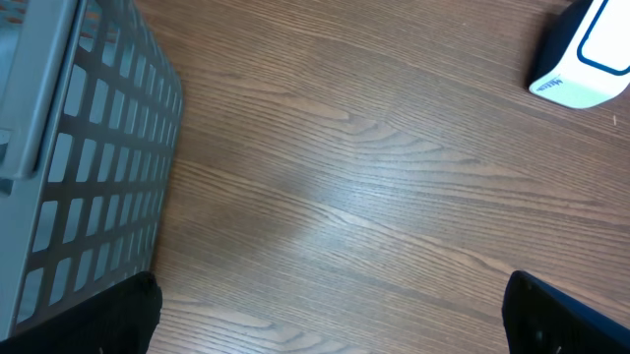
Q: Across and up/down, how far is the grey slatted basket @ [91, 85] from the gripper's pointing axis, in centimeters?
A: Go 12.1 centimeters to the left and 4.2 centimeters up.
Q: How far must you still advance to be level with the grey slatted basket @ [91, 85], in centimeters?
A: Roughly 10.5 centimeters.
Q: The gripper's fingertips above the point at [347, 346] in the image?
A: Yes.
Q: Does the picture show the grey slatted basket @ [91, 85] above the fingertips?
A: Yes.
